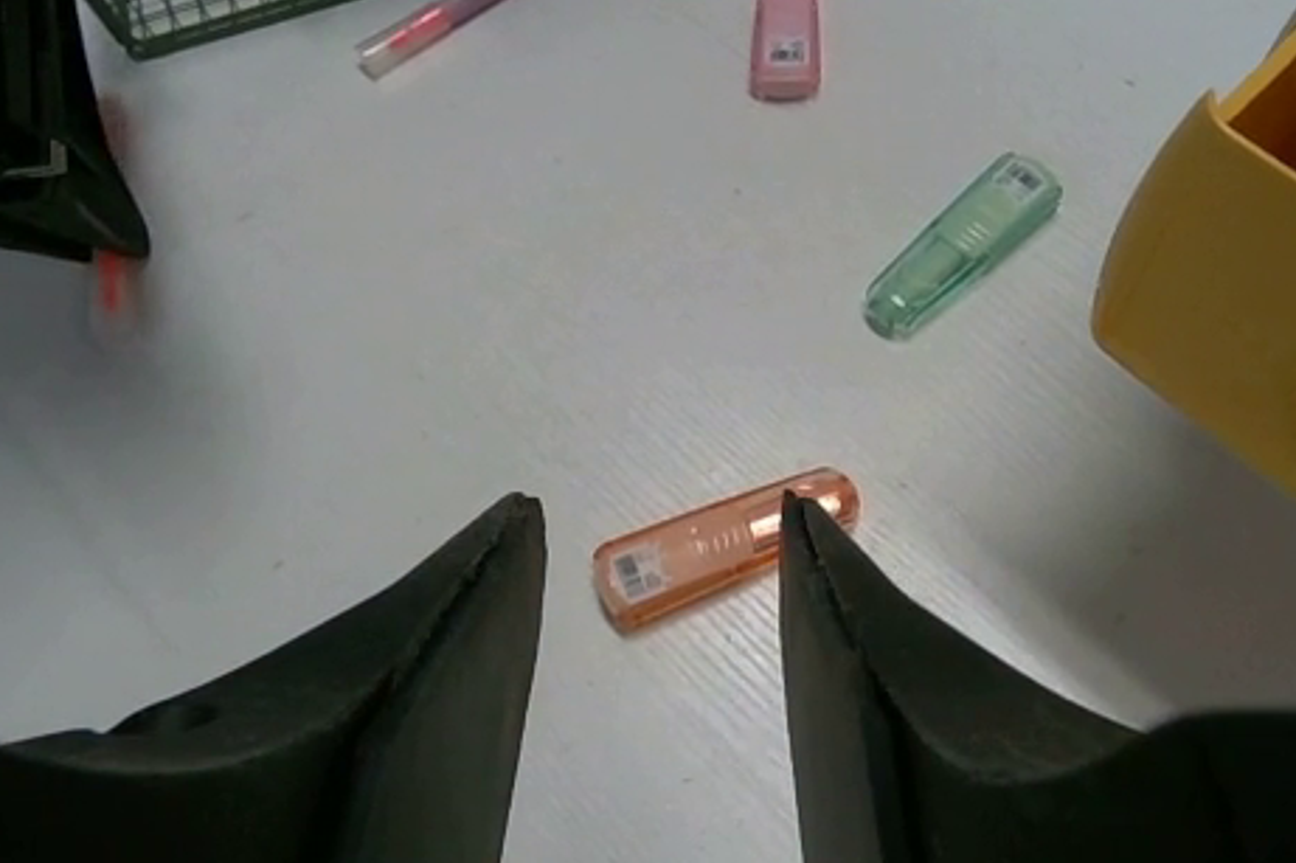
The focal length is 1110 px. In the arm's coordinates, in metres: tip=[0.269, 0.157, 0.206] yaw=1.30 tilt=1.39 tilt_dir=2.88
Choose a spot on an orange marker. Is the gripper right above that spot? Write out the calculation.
Orange marker: pixel (721, 549)
Going straight down, the gripper lands at: (722, 781)
Error right in the image ≈ 0.000 m
Error up in the image ≈ 0.066 m
Image right, in the arm's axes = (cos(yaw), sin(yaw)) = (cos(1.30), sin(1.30)) = (0.267, 0.964)
Image up, in the arm's axes = (-sin(yaw), cos(yaw)) = (-0.964, 0.267)
Move = error right × image right + error up × image up = 0.000 × (0.267, 0.964) + 0.066 × (-0.964, 0.267) = (-0.064, 0.018) m
Target = tip + move = (0.269, 0.157) + (-0.064, 0.018) = (0.205, 0.175) m
Distance to move = √((-0.064)² + 0.018²) = 0.066 m
Lined up (within 0.02 m)? 0.066 ≥ 0.02, so no
